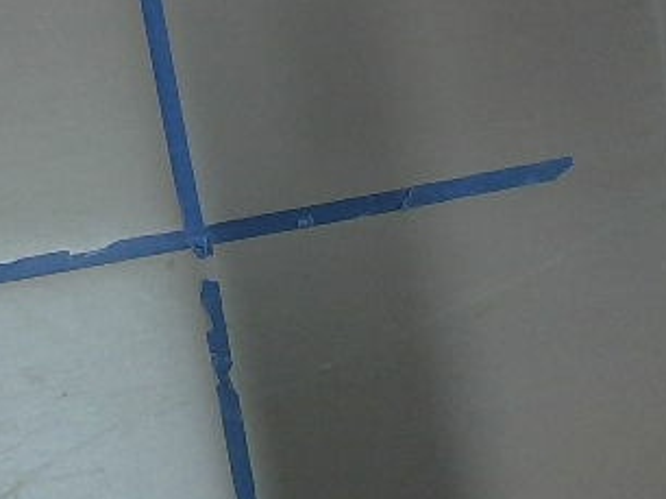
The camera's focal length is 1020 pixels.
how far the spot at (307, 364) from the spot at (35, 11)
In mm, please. 212
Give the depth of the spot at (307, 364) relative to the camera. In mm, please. 498
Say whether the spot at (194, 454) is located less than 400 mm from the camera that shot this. no
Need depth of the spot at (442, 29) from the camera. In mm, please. 486
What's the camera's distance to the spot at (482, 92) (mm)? 493
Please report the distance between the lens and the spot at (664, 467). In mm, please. 530
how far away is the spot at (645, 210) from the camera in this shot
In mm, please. 511
